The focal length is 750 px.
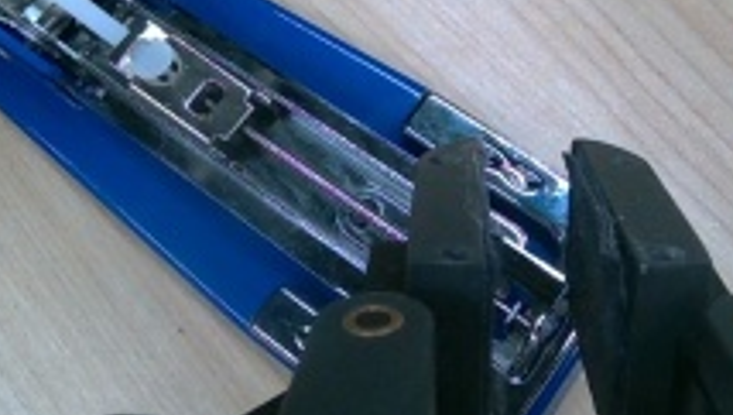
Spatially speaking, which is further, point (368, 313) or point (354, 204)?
point (354, 204)

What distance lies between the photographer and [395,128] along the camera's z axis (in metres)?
0.141

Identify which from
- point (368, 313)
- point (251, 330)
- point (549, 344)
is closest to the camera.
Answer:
point (368, 313)

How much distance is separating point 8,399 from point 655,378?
12.9 centimetres

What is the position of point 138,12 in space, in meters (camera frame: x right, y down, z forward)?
(-0.043, -0.038, 0.149)

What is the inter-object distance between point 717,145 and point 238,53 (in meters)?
0.098

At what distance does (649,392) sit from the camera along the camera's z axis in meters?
0.073

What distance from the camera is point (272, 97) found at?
14.9 centimetres

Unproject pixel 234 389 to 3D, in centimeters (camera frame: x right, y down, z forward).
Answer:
(-2.4, 3.4, 14.7)

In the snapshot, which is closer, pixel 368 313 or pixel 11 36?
pixel 368 313

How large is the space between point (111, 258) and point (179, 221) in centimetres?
1.9

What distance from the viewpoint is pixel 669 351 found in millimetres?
72

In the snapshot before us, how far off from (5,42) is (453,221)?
4.20 inches

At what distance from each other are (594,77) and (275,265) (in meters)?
0.074

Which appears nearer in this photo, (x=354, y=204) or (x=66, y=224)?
(x=354, y=204)

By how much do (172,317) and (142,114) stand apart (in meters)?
0.040

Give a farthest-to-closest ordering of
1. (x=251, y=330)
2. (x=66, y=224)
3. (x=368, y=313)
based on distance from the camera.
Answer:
1. (x=66, y=224)
2. (x=251, y=330)
3. (x=368, y=313)

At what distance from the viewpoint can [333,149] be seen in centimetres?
14.3

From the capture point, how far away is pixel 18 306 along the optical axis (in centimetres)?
16.0

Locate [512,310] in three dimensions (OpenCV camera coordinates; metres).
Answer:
(0.024, 0.017, 0.120)

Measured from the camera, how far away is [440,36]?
0.514ft

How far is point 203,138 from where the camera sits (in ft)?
0.485

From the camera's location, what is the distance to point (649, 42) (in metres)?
0.147
